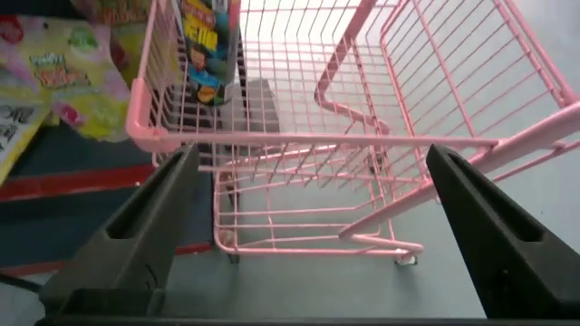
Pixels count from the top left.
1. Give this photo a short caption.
Pink shopping cart beside snack shelves
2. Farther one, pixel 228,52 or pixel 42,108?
pixel 42,108
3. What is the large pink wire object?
A shopping cart
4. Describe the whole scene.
A pink wire shopping cart with an upper and a lower basket stands on a plain grey floor, with a colourful packet in the upper basket. To the left, dark shelves with red edges hold brightly coloured bags. Two dark gripper fingers reach in from the left and right sides of the view.
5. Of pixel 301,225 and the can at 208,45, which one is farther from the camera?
pixel 301,225
